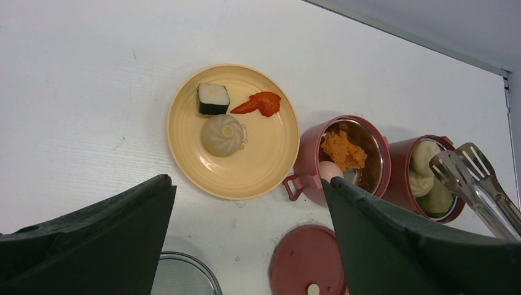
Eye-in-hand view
**Question:** Side of the dumpling seen at (223, 134) with respect to the end effector: left or right? Reply in plain English.
**Answer:** Relative to the gripper, the dumpling seen at (223, 134) is on the left.

**Question:** I want to know how far the dumpling seen at (223, 134) is from the camera. I need it in inches. Reply in plain English.
**Answer:** The distance between the camera and the dumpling seen at (223, 134) comes out to 14.2 in.

**Question:** how far left-right is the yellow plate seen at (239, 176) relative to the hand
I need it in inches. Reply in plain English.
**Answer:** The sideways correction needed to align the end effector with the yellow plate is 1.0 in to the left.

**Question:** With 7.3 in more along my pointing direction, would I still be short of the yellow plate?
**Answer:** no

**Question:** How much lateral travel brings the tool tip in line with the maroon container seen at (399, 196)? I need it in inches. Reply in plain English.
**Answer:** For the fingers to line up with the maroon container seen at (399, 196), the hand should shift 8.9 in to the right.

